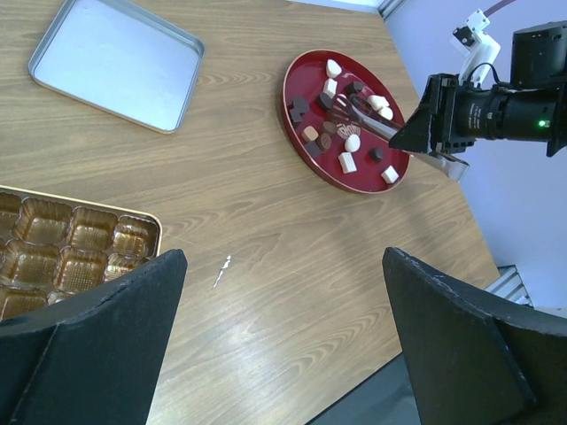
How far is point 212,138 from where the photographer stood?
0.51 m

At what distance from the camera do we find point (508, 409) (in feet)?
0.23

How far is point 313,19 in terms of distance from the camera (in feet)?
2.38

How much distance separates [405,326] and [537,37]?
0.37 m

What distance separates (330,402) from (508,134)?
1.353 ft

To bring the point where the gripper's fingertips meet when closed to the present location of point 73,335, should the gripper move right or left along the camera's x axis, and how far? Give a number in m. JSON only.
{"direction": "left", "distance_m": 0.043}

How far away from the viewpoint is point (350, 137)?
2.077 ft

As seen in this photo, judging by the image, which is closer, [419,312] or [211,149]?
[419,312]

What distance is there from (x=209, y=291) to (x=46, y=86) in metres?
0.32

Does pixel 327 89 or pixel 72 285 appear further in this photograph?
pixel 327 89

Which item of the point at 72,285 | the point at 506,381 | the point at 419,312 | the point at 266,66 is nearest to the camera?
the point at 506,381

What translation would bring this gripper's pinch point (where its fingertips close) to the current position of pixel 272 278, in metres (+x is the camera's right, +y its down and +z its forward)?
(-0.018, 0.072, 0.341)

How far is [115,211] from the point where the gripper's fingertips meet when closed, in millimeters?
275

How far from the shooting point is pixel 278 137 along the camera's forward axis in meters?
0.57

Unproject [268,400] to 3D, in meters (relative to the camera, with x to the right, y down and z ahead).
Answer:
(-0.022, 0.235, 0.436)

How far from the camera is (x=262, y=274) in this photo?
0.48 m

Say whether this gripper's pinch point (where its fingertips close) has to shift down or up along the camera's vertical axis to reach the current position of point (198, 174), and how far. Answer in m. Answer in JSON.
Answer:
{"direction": "up", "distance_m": 0.074}

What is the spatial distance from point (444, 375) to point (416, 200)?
0.66m

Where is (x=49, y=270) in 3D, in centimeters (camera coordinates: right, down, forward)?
(-24.4, 5.7, 35.3)

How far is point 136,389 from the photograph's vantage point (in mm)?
102

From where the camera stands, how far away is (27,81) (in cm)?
40.8

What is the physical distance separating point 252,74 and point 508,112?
38.9 cm

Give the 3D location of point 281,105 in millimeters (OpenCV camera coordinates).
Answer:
(-9, -189, 598)

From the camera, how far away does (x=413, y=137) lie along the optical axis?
1.562ft

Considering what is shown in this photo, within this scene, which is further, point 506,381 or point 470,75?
point 470,75

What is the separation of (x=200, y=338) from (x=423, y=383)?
0.36 meters

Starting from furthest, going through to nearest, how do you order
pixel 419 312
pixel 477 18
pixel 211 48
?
pixel 211 48
pixel 477 18
pixel 419 312
